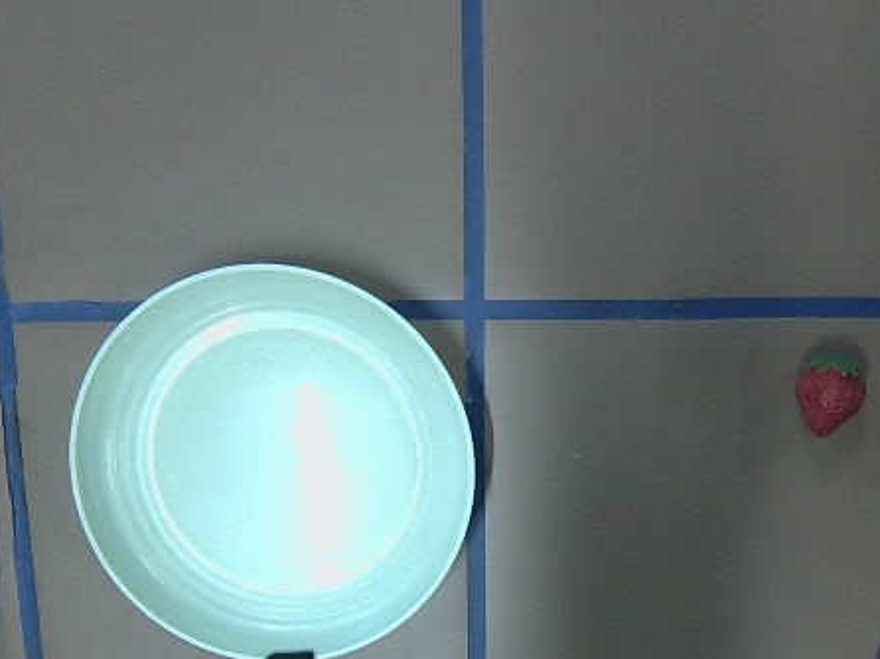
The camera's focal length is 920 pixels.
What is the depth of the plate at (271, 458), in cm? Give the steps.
Actual span ≈ 19.7 cm
Opposite edges: (72, 468), (472, 455)
Apparent span = √((472 - 72)² + (468 - 455)²) = 400 px
Depth = focal length × actual span / apparent span = 920 × 19.7 / 400 = 45.3 cm
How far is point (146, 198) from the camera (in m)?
0.450
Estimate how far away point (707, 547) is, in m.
0.476
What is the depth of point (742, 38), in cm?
42.9
